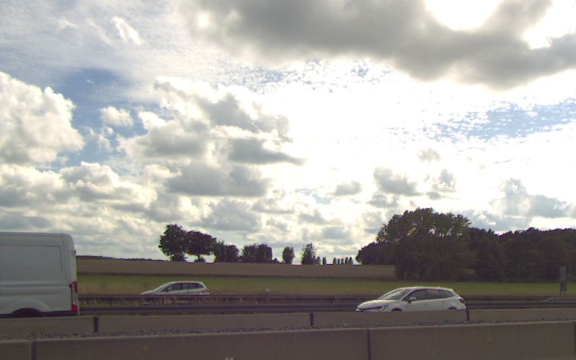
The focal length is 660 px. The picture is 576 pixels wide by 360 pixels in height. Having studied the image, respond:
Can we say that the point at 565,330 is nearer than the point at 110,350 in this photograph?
No

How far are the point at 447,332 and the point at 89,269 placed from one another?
900 centimetres

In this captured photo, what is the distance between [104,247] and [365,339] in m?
8.88

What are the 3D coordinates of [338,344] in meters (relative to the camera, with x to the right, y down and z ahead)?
(0.54, 1.71, 6.99)

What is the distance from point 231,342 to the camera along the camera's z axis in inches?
251

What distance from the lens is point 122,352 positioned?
232 inches

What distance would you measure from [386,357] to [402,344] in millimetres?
284

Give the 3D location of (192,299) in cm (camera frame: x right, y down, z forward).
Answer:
(-405, 480, 2744)

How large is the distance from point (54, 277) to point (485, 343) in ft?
31.0

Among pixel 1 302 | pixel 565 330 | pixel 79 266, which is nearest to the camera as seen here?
pixel 565 330

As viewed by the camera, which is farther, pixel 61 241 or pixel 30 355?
pixel 61 241

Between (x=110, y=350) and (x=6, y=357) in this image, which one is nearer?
(x=6, y=357)

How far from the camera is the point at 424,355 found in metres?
7.58

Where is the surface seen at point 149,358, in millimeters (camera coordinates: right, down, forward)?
(-1289, 1589, 6006)

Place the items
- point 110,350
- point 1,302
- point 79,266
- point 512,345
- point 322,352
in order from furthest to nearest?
point 79,266, point 1,302, point 512,345, point 322,352, point 110,350

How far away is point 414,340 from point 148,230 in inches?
354

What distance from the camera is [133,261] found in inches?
583

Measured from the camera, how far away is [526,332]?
8.43 metres

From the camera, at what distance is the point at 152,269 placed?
1502 centimetres

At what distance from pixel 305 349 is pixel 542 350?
3.69m

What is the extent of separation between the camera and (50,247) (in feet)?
46.1

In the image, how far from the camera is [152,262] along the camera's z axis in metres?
15.0

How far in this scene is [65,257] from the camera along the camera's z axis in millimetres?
14146
